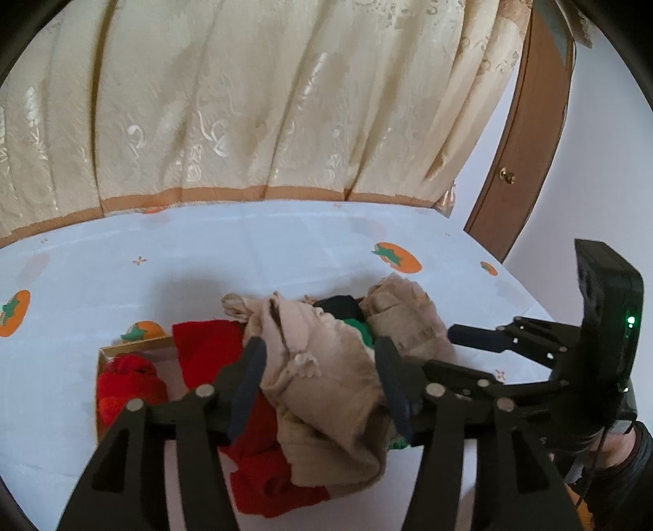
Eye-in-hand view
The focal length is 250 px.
Report the depth value at the surface at (217, 262). (in cm) Roughly is fine. Return JSON.
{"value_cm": 30}

Looking at this photo, what's the depth of the surface at (333, 373) (cm)? Roughly is fine. Return JSON.
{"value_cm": 13}

Can you see a white tablecloth? Return JSON.
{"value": true}

Give the pixel coordinates of the cream curtain. Return JSON.
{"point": [245, 102]}

Point to the shallow wooden drawer box, then give the depth in cm. Return JSON.
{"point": [135, 347], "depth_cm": 16}

Guess how far the brown wooden door is from the lens. (in cm) Roughly is fine. Return JSON.
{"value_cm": 79}

